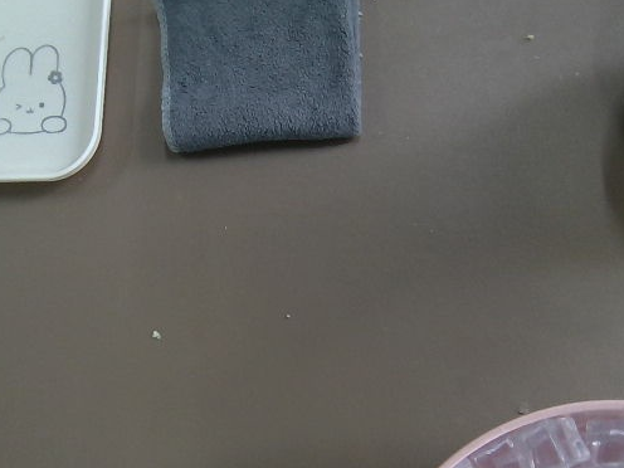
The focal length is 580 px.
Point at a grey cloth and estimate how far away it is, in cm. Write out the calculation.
Pixel: (261, 67)
Endpoints: (164, 73), (359, 67)
Span in pixels = sqrt((359 - 164)**2 + (73 - 67)**2) = 195 px
True span ~ 12.4 cm
Distance from the camera = focal length * true span / span in pixels = 580 * 12.4 / 195 = 36.9 cm
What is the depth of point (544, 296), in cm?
32.9
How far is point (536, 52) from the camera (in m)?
0.34
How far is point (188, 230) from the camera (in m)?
0.37
